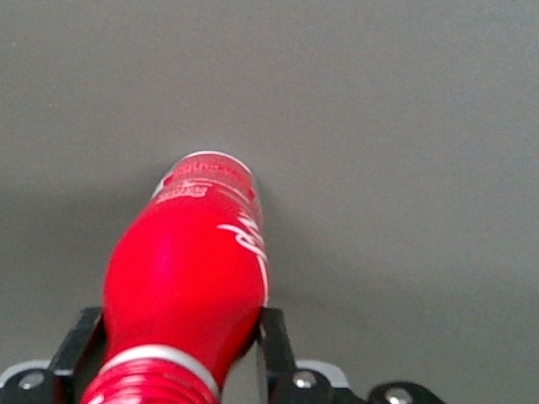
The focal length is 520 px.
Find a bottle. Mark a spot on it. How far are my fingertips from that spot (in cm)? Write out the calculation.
Where the fingertips would meet: pixel (175, 335), depth ≈ 15.5 cm
Bottle: pixel (184, 293), depth ≈ 12.6 cm
Forward = object depth − fingertip depth = 12.6 − 15.5 = -2.9 cm
Right of the fingertips ≈ 0.4 cm
Down from the fingertips ≈ -2.0 cm
Total distance = √(forward² + right² + down²) = √((-2.9)² + 0.4² + (-2.0)²) = 3.5 cm
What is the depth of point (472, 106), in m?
0.252
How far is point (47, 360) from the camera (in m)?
0.290
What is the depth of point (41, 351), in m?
0.289
